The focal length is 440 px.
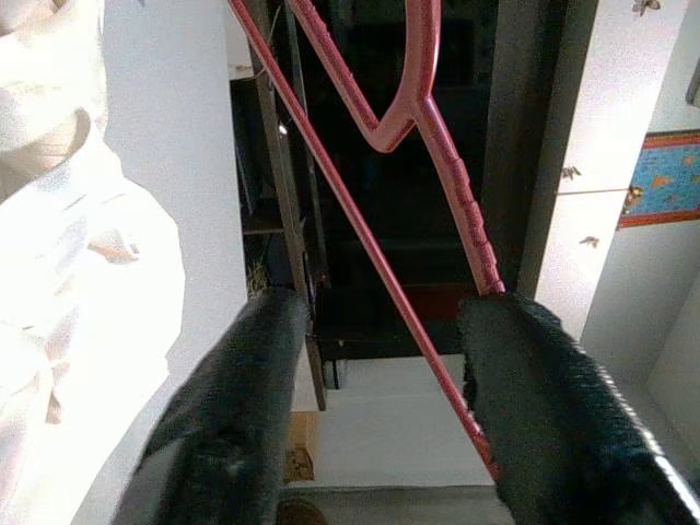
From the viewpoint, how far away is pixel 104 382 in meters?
0.271

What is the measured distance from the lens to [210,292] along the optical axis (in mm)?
516

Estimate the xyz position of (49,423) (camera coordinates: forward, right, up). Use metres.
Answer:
(0.227, -0.155, -0.086)

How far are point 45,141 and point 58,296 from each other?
2.83 inches

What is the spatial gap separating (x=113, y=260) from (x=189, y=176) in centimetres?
24.3

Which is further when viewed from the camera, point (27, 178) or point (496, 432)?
point (27, 178)

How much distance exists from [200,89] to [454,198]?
519 millimetres

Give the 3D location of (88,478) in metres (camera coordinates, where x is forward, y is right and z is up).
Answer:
(0.265, -0.158, -0.133)

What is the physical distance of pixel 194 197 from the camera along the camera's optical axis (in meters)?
0.488

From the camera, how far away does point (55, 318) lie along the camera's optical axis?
21.1 centimetres

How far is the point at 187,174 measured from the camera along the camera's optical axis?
47.5cm

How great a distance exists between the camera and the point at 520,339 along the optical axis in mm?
78

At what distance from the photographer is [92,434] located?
26.5 cm

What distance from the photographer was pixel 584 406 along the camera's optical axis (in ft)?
0.207

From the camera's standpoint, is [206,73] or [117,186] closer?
[117,186]

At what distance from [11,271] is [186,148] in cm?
32.4

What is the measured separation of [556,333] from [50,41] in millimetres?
238

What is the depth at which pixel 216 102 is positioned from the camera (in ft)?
1.920

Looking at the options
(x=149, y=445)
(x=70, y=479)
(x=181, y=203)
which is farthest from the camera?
(x=181, y=203)

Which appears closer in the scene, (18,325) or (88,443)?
(18,325)

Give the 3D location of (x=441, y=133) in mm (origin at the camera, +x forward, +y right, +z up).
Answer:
(94, 19, 26)

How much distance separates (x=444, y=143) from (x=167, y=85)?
430 mm

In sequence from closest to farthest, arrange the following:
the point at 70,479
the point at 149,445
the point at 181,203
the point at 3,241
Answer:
the point at 149,445 < the point at 3,241 < the point at 70,479 < the point at 181,203
